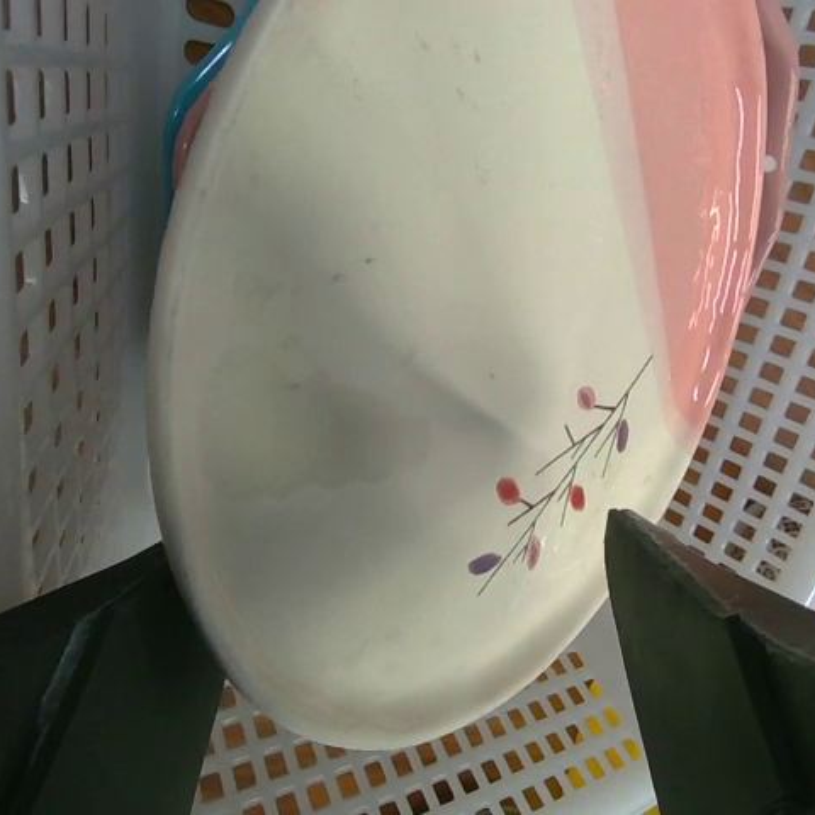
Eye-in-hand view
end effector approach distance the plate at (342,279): 1.2 centimetres
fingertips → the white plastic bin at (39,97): 10.2 centimetres
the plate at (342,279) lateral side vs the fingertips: left
